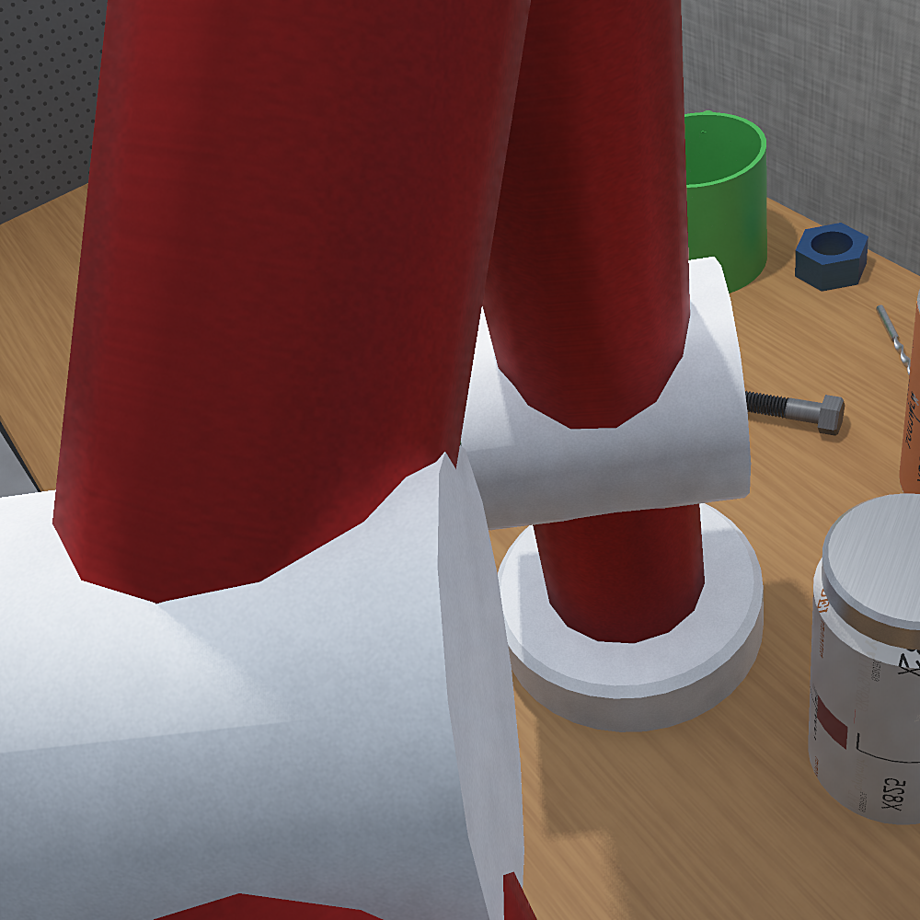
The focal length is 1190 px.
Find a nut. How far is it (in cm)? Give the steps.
Pixel: (831, 257)
Opposite edges: (795, 257), (866, 257)
Apparent size = 866 − 795 = 71 px
Physical size ≈ 4.1 cm
Depth = focal length × physical size ÷ apparent size = 1190 × 4.1 ÷ 71 = 68.7 cm
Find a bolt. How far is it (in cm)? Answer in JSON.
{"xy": [800, 409], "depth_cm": 64.4}
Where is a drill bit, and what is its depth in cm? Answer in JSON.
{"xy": [893, 336], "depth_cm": 68.4}
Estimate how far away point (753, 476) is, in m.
0.64
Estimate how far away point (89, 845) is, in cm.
19.1
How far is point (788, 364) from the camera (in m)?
0.69
